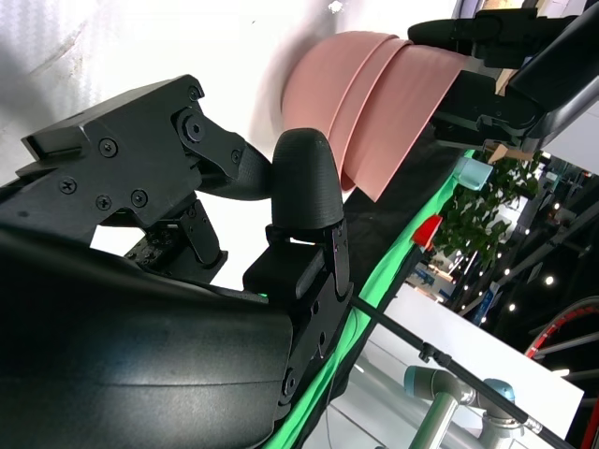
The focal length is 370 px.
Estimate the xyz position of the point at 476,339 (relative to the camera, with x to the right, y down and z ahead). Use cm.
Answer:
(77.9, 50.0, 163.5)

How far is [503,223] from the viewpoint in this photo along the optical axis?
322.5 cm

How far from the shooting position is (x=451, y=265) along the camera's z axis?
4.536 m

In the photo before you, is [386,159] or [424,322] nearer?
[386,159]

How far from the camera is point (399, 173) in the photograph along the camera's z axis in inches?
37.74

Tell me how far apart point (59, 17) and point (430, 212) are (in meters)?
0.956

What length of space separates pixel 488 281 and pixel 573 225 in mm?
1109

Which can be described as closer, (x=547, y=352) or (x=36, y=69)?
(x=36, y=69)

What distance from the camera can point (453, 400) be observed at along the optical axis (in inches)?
44.55

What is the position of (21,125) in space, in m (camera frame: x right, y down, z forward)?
(-0.101, -0.037, 0.132)

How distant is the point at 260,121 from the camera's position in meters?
0.276

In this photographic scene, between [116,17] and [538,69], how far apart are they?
230mm

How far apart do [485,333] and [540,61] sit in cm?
167.6

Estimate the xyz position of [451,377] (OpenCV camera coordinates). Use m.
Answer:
(0.481, 0.485, 1.181)

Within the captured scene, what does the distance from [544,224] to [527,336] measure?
1387mm

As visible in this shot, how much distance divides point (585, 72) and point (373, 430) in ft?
5.542

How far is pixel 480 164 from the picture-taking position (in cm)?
100.4

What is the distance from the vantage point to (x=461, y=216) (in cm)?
321.7

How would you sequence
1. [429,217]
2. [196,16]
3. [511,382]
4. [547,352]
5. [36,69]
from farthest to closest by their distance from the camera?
[547,352] → [511,382] → [429,217] → [196,16] → [36,69]

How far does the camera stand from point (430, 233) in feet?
3.075

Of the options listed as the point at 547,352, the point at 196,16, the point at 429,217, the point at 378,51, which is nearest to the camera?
the point at 196,16

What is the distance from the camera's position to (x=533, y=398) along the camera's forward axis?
4.953 ft

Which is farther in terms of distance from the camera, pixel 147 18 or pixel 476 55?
pixel 476 55
